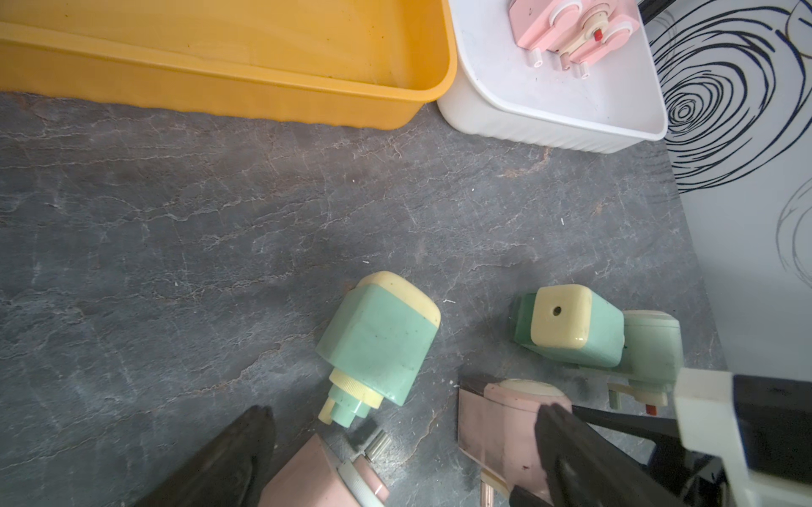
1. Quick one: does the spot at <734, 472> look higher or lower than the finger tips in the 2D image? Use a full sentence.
In the 2D image, the spot at <734, 472> appears lower than the finger tips.
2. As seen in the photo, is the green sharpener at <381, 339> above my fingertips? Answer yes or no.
Yes.
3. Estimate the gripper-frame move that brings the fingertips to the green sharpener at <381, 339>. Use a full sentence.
Measured from the fingertips in the gripper's own frame, the green sharpener at <381, 339> lies 1.2cm to the left, 2.8cm down and 6.6cm forward.
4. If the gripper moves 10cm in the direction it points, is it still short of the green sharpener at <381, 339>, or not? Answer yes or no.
No.
